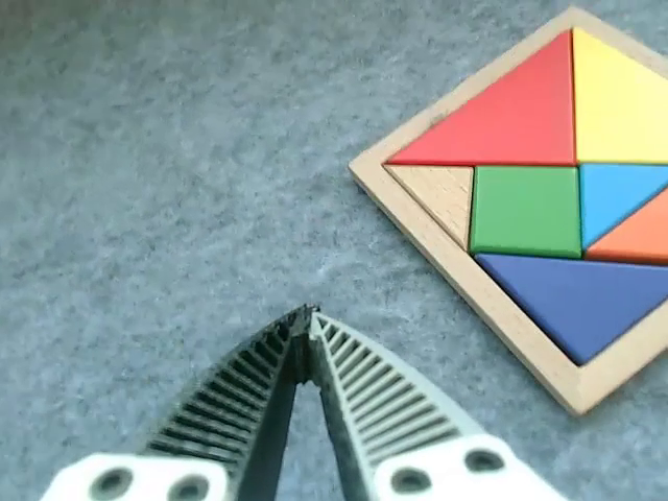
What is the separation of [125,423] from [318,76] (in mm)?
171

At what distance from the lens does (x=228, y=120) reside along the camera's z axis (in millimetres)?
227

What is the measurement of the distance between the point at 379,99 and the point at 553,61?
0.072 metres

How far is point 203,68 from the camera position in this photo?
24.5 cm

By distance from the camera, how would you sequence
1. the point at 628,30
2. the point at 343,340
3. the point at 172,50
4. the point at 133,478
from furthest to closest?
the point at 172,50 → the point at 628,30 → the point at 343,340 → the point at 133,478

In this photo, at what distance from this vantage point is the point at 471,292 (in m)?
0.160

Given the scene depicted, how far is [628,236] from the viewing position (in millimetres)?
155

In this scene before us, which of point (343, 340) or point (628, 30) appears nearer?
point (343, 340)

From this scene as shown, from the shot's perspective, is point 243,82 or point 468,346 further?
point 243,82

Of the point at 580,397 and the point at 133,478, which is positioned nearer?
the point at 133,478

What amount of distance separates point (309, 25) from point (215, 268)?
13.7 centimetres

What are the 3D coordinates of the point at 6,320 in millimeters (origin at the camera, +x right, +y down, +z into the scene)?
(-143, 31, 207)

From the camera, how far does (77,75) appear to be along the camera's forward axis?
0.264m

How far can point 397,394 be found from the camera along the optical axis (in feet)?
0.309

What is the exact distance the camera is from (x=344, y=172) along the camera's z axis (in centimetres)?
20.0

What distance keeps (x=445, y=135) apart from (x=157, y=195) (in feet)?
0.429

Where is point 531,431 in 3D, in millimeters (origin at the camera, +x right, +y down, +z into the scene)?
(61, 56, 147)

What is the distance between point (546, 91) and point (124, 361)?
0.196 meters

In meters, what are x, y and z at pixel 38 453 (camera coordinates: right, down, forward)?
(-0.112, 0.077, 0.179)

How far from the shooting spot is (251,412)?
0.300 ft

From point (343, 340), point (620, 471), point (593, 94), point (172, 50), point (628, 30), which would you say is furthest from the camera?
point (172, 50)

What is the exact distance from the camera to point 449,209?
175 millimetres

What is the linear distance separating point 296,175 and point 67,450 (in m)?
0.139
